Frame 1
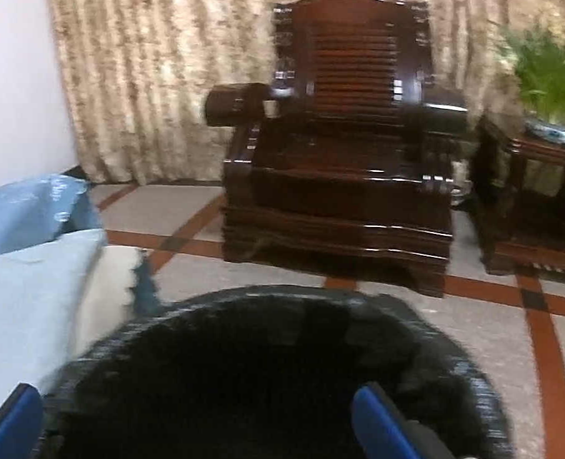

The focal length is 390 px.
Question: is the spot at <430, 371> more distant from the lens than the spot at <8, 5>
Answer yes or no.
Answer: No.

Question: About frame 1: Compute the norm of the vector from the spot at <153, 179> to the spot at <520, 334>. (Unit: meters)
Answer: 2.13 meters.

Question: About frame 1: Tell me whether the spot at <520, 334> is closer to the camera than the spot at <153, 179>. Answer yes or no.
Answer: Yes.

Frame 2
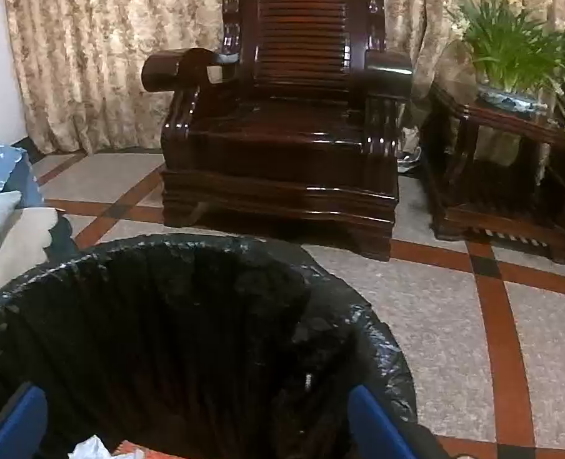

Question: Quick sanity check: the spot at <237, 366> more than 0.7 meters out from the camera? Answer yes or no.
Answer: No.

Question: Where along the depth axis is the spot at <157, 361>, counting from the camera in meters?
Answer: 0.35 meters.

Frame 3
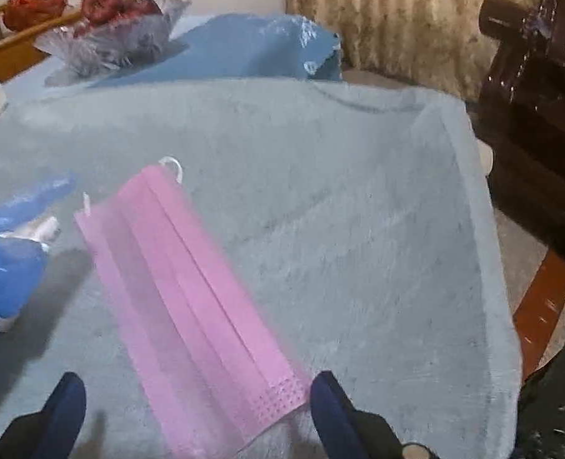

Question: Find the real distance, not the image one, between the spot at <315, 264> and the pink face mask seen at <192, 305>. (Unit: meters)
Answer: 0.07 meters.

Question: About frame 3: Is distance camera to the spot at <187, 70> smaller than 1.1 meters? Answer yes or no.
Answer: Yes.

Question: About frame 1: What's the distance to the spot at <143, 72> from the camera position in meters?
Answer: 2.02 meters.

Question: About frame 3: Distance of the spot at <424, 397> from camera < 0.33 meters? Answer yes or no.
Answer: Yes.

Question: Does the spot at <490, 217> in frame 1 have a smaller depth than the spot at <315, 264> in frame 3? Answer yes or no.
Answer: No.

